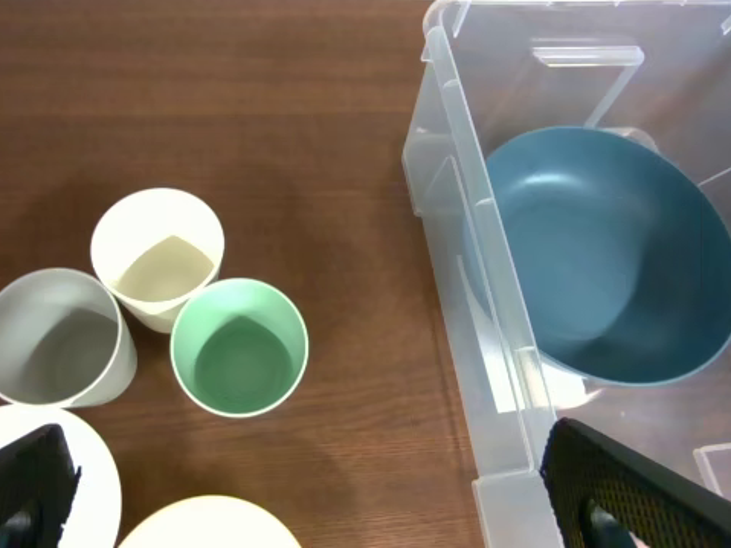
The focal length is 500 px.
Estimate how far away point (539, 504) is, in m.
0.247
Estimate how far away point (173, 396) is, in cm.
34.2
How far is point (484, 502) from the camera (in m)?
0.328
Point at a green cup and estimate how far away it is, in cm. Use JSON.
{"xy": [240, 341], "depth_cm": 35.3}
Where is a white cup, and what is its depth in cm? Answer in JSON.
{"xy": [157, 235], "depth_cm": 34.1}
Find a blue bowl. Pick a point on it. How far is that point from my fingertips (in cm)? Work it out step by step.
Where the fingertips would meet: pixel (308, 450), depth ~ 9.5 cm
Blue bowl: pixel (626, 264), depth ~ 39.7 cm
Ahead = object depth - fingertip depth = 39.7 - 9.5 = 30.2 cm
Right of the fingertips ~ 25.4 cm
Down from the fingertips ~ -4.2 cm
Distance = sqrt(ahead**2 + right**2 + down**2) = sqrt(30.2**2 + 25.4**2 + (-4.2)**2) = 39.7 cm
